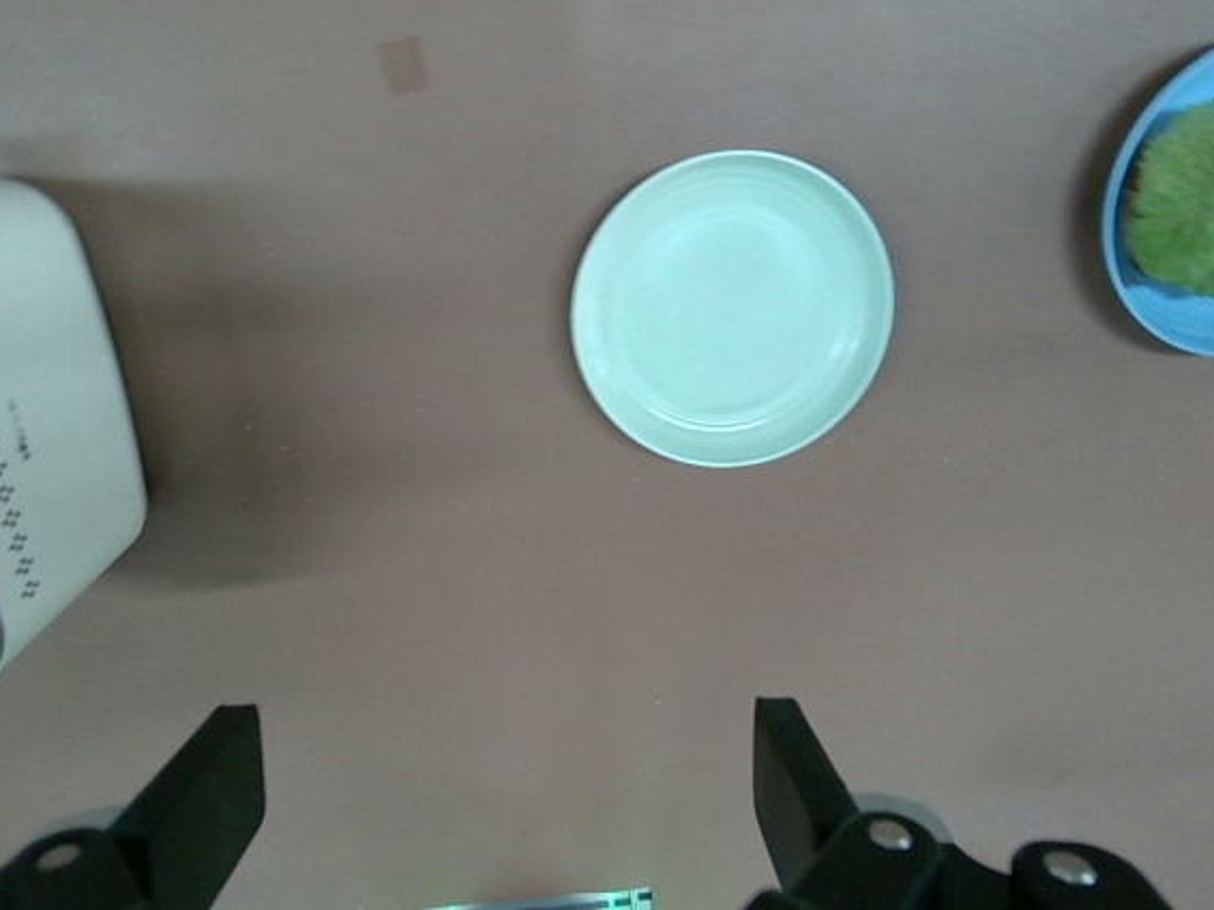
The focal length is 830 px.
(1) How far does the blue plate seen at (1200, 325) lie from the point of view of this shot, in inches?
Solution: 21.0 in or so.
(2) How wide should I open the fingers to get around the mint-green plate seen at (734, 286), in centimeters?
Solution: roughly 20.0 cm
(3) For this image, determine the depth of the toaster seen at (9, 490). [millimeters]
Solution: Approximately 407 mm.
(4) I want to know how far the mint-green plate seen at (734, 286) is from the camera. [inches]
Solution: About 20.7 in.
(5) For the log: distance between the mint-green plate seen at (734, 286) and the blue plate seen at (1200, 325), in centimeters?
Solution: About 30.5 cm apart.
